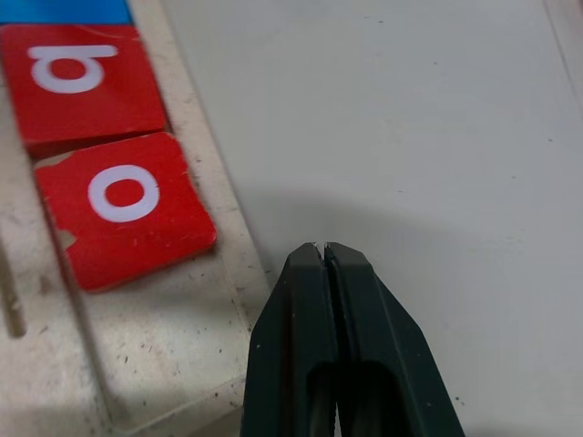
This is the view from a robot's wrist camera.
Looking at this photo, would you say pixel <215, 206> is nearer to the camera than pixel <94, 396>? Return JSON. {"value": false}
Determine the distance from pixel <167, 328> to pixel <94, 396>. Use m. Return JSON. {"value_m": 0.02}
Work out how far pixel <24, 283> is from the camera's viewpoint. Use m. Return JSON. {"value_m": 0.08}
depth of pixel <257, 179>
Use m. Return JSON. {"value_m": 0.11}
